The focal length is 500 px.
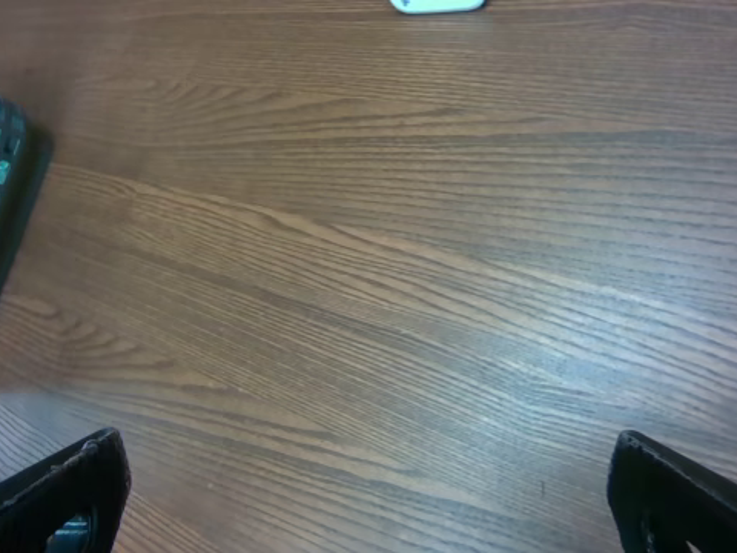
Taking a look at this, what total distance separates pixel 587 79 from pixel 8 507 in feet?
1.396

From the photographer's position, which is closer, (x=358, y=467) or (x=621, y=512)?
(x=621, y=512)

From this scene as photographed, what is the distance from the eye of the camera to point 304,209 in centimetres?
45.5

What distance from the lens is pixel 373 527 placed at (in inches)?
14.36

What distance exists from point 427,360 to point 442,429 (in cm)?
5.1

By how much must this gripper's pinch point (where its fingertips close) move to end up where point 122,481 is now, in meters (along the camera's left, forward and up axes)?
(0.047, 0.000, -0.005)

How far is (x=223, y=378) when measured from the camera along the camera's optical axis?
1.461 ft

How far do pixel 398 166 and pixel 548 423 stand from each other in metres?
0.235

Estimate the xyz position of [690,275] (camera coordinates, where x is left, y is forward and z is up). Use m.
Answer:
(-0.211, 0.325, 0.000)

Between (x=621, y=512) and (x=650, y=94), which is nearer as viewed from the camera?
(x=621, y=512)

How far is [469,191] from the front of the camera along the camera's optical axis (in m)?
0.398

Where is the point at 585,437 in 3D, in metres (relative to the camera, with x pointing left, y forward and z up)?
(-0.143, 0.326, -0.105)

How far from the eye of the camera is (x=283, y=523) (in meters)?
0.392

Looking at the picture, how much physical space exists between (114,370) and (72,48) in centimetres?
46.1

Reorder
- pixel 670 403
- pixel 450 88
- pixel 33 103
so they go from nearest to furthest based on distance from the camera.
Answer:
pixel 670 403, pixel 450 88, pixel 33 103

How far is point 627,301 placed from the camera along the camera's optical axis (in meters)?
0.336

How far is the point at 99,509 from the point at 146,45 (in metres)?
0.652

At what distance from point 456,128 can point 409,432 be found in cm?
24.7

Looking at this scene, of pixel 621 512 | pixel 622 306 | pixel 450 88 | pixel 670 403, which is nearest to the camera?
pixel 621 512

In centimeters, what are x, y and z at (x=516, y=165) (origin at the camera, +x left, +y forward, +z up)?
(-11.6, 38.8, 8.7)

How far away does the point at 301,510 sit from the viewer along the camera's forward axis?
38.8 cm

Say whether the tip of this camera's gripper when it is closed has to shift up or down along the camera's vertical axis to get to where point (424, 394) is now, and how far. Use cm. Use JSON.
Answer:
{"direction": "down", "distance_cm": 5.4}

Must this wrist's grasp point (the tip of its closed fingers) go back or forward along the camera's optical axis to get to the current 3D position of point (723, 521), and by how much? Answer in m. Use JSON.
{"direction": "back", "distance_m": 0.029}

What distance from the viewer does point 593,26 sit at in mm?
390

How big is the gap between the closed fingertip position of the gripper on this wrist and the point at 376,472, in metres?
0.300

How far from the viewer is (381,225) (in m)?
0.421

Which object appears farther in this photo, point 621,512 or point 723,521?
point 621,512
